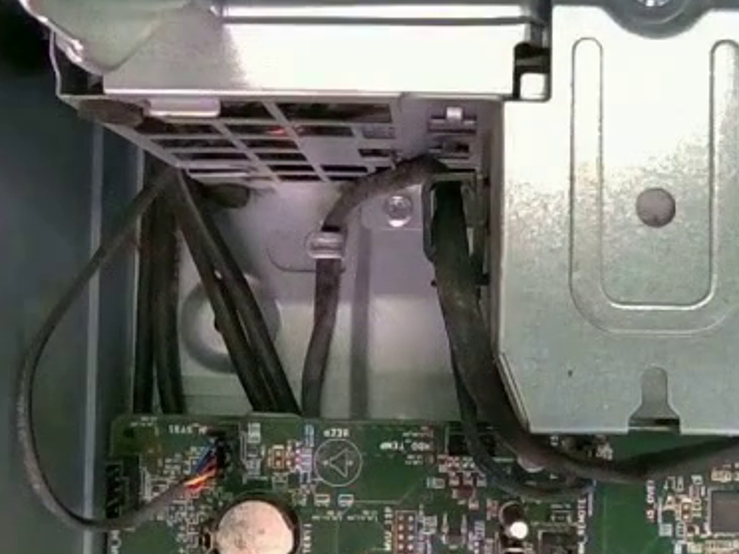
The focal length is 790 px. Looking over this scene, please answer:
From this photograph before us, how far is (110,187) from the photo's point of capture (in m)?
0.208

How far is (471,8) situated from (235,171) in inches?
3.61

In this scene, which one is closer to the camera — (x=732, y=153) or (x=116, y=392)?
(x=732, y=153)

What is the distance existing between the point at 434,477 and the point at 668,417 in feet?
0.303

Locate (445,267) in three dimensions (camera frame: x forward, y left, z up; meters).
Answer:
(0.137, -0.013, 0.002)

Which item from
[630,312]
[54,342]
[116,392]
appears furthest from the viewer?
[116,392]

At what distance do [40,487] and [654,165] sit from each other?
0.138 metres

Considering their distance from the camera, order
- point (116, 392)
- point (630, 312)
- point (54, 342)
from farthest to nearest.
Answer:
point (116, 392)
point (54, 342)
point (630, 312)

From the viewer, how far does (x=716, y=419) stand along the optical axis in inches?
4.69

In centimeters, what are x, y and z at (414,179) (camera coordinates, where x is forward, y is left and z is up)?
(18.0, -1.0, 2.2)

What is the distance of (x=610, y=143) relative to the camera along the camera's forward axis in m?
0.123

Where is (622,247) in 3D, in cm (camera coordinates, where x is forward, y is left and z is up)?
(12.1, -4.0, 0.5)

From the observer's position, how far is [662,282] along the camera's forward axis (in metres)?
0.121

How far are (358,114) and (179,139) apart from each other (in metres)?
0.046

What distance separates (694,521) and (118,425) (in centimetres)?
15.2

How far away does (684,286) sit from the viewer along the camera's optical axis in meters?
0.120

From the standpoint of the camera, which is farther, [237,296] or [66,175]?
[237,296]

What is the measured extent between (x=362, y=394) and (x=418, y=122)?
97 mm

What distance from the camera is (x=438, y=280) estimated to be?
0.452ft

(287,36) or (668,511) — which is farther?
(668,511)

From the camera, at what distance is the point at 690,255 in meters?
0.121

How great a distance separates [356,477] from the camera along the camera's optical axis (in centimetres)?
20.4

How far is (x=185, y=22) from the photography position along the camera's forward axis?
13.0 cm
